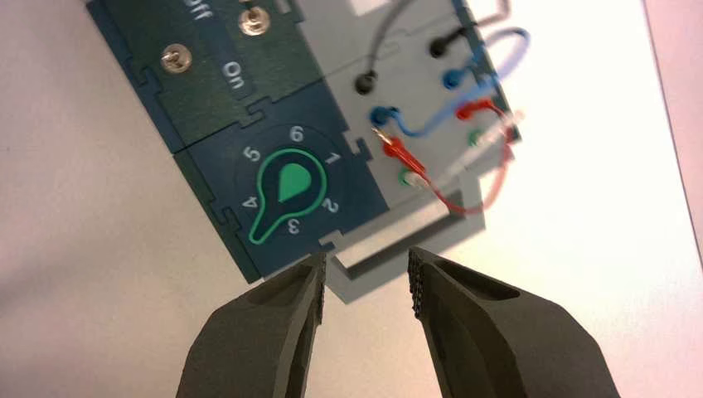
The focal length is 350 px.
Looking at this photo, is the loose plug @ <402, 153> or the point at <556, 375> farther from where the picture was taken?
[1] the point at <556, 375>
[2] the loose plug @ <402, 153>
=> [2] the loose plug @ <402, 153>
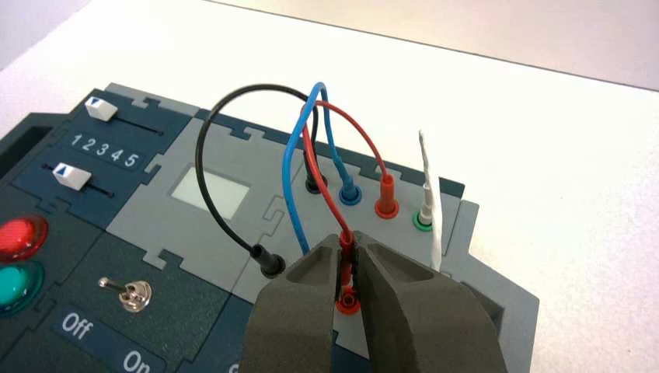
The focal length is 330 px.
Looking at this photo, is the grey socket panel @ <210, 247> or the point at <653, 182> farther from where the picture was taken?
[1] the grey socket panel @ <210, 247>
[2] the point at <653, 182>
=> [2] the point at <653, 182>
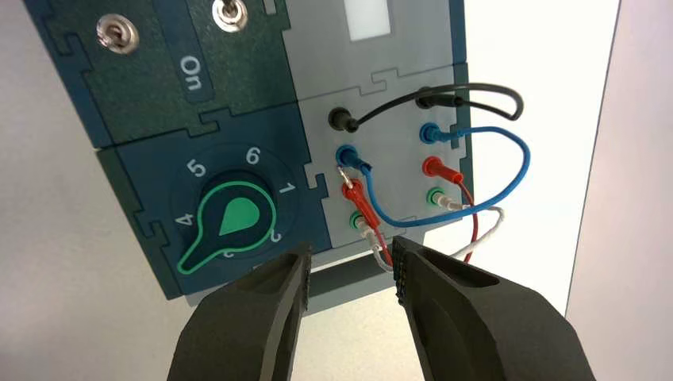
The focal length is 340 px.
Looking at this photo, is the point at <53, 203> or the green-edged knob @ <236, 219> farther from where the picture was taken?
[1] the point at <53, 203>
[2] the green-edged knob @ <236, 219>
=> [1] the point at <53, 203>
